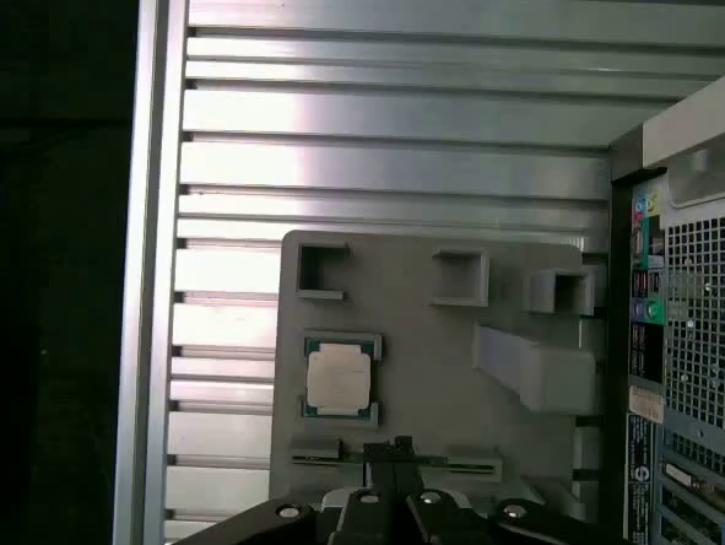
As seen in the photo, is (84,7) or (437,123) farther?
(84,7)

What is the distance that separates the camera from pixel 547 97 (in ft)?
1.19

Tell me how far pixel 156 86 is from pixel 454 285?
0.873 ft

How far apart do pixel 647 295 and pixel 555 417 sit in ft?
0.35

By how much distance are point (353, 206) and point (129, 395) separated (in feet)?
0.71

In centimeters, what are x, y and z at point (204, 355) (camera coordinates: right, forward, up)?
(-11.7, 35.9, -6.1)

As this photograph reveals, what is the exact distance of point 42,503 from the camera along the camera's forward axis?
1186mm

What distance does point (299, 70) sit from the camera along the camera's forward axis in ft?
1.19

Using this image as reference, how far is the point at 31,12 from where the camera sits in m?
1.19

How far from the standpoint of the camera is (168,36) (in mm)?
363

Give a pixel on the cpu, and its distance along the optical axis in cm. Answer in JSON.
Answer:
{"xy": [340, 377], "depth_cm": 33.5}

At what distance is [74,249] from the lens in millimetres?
1196

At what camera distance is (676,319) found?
0.29m

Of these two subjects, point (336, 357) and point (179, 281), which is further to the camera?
point (179, 281)

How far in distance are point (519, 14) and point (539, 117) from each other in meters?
0.08

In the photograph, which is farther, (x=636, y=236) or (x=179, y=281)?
(x=179, y=281)

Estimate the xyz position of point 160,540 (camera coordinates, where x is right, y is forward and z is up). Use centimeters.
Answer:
(-14.8, 35.3, -19.7)

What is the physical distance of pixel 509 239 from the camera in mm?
360
